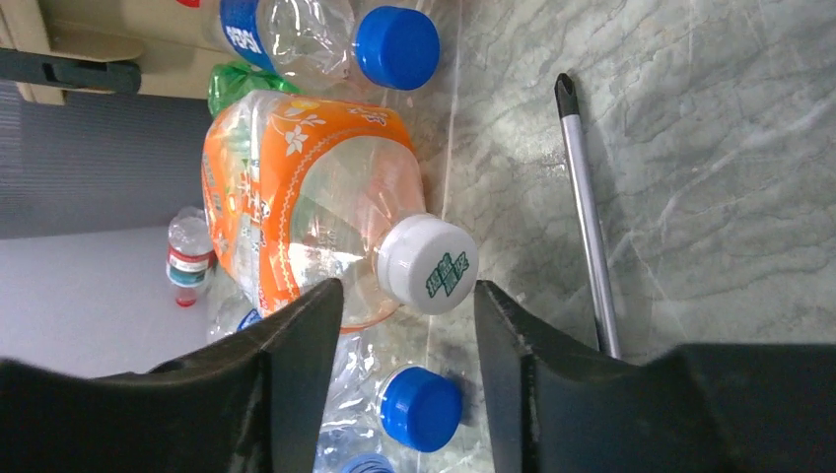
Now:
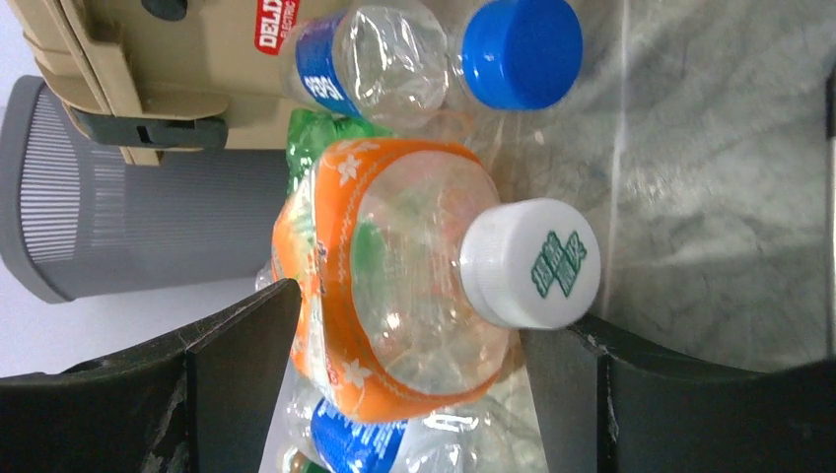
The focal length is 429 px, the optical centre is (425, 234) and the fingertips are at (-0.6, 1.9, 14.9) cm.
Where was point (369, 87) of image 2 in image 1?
[284, 48]
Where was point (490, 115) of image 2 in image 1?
[376, 89]
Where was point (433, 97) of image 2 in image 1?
[334, 67]
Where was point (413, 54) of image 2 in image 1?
[322, 31]
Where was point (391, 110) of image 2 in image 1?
[301, 71]
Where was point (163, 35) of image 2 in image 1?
out of view
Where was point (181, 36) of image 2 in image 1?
out of view
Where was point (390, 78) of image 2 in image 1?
[303, 45]
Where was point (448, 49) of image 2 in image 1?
[348, 34]
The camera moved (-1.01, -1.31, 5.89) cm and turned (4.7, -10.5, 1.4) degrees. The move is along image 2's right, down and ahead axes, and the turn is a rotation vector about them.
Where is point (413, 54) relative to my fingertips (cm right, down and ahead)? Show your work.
Match in image 1: (322, 31)
Lens distortion: small
Without the rotation = (322, 31) rotated by (-4.7, 10.5, -1.4) degrees = (400, 79)
Parallax in y = 79 - 54 = 25 px
Pixels from centre = 79 - 234 = -155 px
Depth = (focal length * move down - pixels from centre * move ahead) / parallax = (429 * (-1.31) - (-155) * 5.89) / 25 = (-561.99 - (-912.95)) / 25 = 350.96 / 25 = 14.0 cm
Right of the camera = (x - centre x) * depth / focal length = (413 - 425) * 14.0 / 429 = -0.4 cm
Down from the camera = (y - centre y) * depth / focal length = (54 - 234) * 14.0 / 429 = -5.9 cm
Offset = (right, down, depth) - fingertips = (-0.4, -5.9, 14.0) - (-0.6, 1.9, 14.9) = (0.2, -7.8, -0.9) cm
Would the fingertips close on that exact spot? no
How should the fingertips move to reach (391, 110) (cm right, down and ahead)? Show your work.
Match in image 1: (301, 71)
Lens distortion: small, but there's too little parallax to triangulate reliably
Depth ≈ 15.9 cm
Right of the camera = (x - centre x) * depth / focal length = (391 - 425) * 15.9 / 429 = -1.3 cm
Down from the camera = (y - centre y) * depth / focal length = (110 - 234) * 15.9 / 429 = -4.6 cm
Offset = (right, down, depth) - fingertips = (-1.3, -4.6, 15.9) - (-0.6, 1.9, 14.9) = (-0.7, -6.5, 1.0) cm
Would the fingertips close on that exact spot? no
